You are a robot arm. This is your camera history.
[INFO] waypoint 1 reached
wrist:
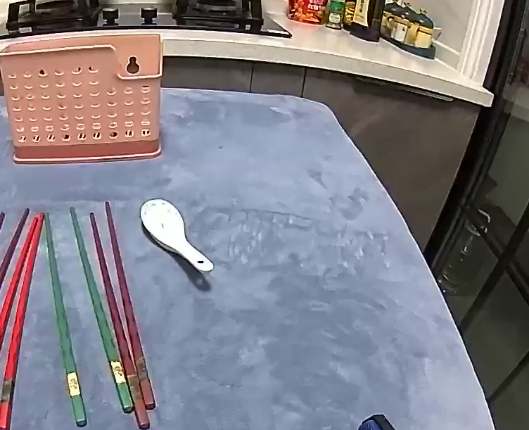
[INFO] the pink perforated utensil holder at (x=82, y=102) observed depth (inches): 17.9
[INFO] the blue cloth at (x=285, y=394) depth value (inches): 11.2
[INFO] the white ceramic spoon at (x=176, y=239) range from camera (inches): 15.2
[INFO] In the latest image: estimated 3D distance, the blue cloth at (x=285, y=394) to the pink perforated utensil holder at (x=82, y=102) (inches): 14.8
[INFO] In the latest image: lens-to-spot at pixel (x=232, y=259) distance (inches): 15.4
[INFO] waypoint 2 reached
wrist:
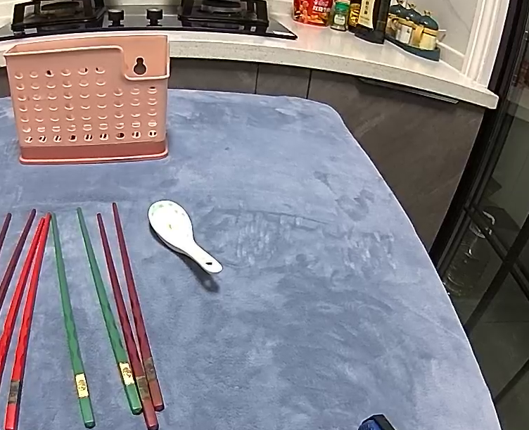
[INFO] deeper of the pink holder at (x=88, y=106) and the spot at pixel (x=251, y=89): spot at pixel (x=251, y=89)
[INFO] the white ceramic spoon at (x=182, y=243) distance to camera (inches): 15.0
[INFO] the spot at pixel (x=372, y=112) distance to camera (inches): 40.6
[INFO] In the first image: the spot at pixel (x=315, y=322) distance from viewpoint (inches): 13.6
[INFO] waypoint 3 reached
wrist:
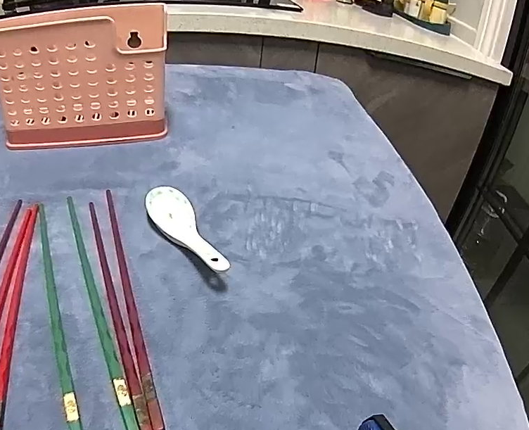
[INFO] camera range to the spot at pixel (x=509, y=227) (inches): 42.4
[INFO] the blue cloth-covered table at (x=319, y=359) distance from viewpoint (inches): 11.0
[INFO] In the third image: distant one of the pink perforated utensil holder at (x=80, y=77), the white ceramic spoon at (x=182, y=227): pink perforated utensil holder
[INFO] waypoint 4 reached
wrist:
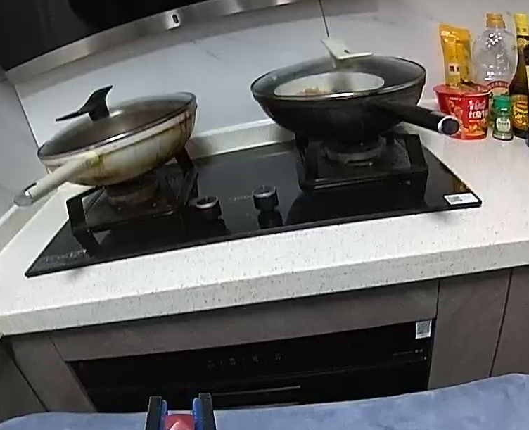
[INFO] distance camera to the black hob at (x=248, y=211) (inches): 27.9
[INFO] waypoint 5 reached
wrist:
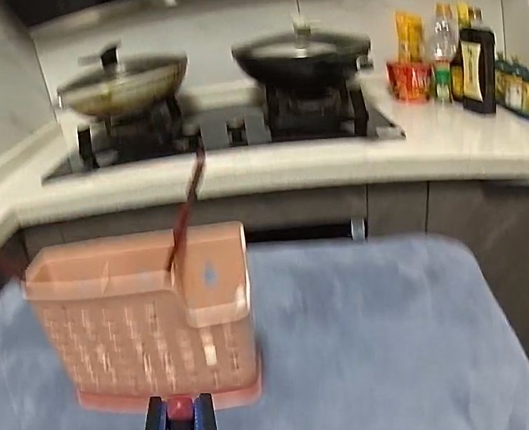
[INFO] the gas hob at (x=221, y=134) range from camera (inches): 37.2
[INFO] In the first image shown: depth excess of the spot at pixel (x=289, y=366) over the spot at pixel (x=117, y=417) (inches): 2.3
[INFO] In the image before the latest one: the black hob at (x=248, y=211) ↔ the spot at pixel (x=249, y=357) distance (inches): 9.2
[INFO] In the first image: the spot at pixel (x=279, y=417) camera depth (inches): 10.6
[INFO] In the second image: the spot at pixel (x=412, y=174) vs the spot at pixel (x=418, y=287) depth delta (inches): 29.6
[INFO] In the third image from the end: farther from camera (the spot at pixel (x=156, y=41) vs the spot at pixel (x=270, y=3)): spot at pixel (x=270, y=3)
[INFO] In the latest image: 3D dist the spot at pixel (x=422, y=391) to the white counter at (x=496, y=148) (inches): 23.2
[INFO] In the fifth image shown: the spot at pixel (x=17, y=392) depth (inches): 15.5
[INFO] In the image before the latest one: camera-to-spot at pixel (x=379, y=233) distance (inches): 23.2
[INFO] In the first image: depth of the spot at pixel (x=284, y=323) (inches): 13.3
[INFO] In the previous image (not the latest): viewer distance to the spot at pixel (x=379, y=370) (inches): 24.9
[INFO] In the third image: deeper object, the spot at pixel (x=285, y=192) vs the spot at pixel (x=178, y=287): spot at pixel (x=285, y=192)
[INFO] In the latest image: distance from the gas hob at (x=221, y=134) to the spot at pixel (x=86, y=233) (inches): 14.1
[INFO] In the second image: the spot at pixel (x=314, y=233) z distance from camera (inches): 17.5
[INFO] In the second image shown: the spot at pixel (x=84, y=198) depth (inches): 17.0
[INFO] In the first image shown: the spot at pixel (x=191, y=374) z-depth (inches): 11.2
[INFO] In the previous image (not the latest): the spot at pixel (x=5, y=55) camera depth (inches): 33.7
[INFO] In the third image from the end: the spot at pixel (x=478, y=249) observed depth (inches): 48.3
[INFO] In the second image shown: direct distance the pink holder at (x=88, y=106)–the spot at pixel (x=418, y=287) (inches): 15.7
